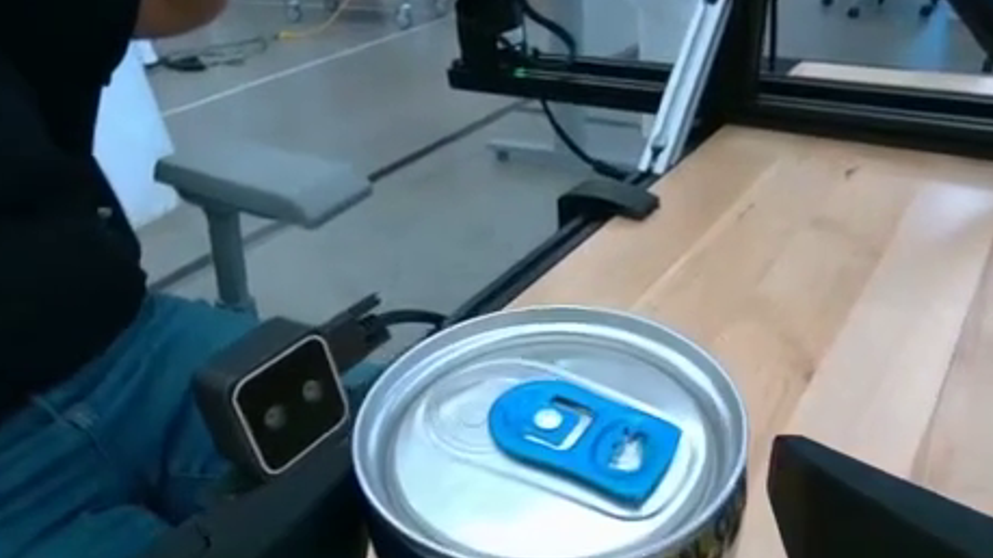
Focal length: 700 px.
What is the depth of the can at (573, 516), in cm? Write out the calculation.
Real span ≈ 4.7 cm
Endpoints: (371, 516), (740, 516)
Apparent span = 740 − 371 = 369 px
Depth = focal length × real span / apparent span = 700 × 4.7 / 369 = 8.9 cm
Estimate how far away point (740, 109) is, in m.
0.534
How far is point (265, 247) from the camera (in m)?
2.211
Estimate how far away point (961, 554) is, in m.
0.067
